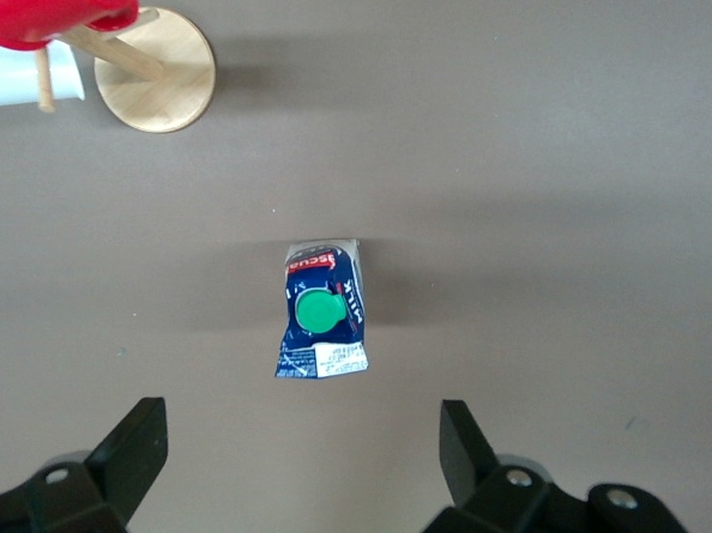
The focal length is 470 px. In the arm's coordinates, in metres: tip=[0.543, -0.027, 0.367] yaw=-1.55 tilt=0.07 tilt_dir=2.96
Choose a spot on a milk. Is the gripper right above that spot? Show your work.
Milk: pixel (324, 313)
Spot straight below the gripper: (321, 300)
Error right in the picture ≈ 0.002 m
Error up in the picture ≈ -0.009 m
Picture right, in the arm's axes = (cos(yaw), sin(yaw)) = (cos(-1.55), sin(-1.55)) = (0.021, -1.000)
Picture up, in the arm's axes = (-sin(yaw), cos(yaw)) = (1.000, 0.021)
Move = error right × picture right + error up × picture up = 0.002 × (0.021, -1.000) + (-0.009) × (1.000, 0.021) = (-0.009, -0.002) m
Target = tip + move = (0.543, -0.027) + (-0.009, -0.002) = (0.534, -0.029) m
Length of the move = √((-0.009)² + (-0.002)²) = 0.009 m
Lined up (within 0.02 m)? 0.009 < 0.02, so yes
